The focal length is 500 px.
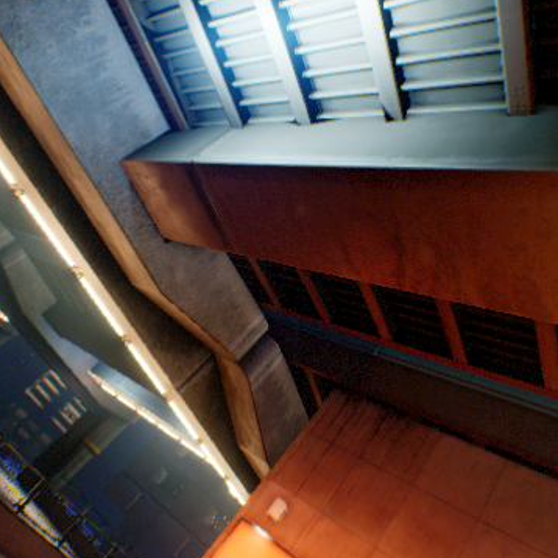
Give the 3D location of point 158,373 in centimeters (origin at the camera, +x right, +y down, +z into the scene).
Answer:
(-355, 275, 1479)

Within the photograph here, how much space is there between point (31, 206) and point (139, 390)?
2146 cm

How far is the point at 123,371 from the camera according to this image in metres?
26.8

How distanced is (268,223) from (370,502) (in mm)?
6650

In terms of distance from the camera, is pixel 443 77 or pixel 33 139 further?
pixel 33 139

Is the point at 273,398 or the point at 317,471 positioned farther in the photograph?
the point at 273,398

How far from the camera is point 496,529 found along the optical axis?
9.67 m

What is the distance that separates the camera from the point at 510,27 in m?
5.34

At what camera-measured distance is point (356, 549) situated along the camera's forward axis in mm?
10316

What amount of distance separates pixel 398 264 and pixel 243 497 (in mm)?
14600

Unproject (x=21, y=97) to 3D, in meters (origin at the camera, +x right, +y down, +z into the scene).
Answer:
(-5.11, -3.61, 9.86)

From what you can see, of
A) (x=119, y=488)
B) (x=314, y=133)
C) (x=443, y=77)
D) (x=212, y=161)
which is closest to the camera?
(x=443, y=77)

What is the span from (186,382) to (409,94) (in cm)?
1061

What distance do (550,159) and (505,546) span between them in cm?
776

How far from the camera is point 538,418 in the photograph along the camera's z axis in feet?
36.6

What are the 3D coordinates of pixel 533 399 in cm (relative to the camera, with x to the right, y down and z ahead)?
(588, 277, 1151)

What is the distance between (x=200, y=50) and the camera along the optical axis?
8767 mm

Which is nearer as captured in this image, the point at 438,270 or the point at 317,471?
the point at 438,270

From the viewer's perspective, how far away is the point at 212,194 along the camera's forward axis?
9.18m

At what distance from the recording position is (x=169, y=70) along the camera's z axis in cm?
1014

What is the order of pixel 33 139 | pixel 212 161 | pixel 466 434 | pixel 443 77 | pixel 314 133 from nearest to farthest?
pixel 443 77 < pixel 314 133 < pixel 212 161 < pixel 33 139 < pixel 466 434

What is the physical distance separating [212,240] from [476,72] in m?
5.96

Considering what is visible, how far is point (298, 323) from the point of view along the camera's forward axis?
1665 cm
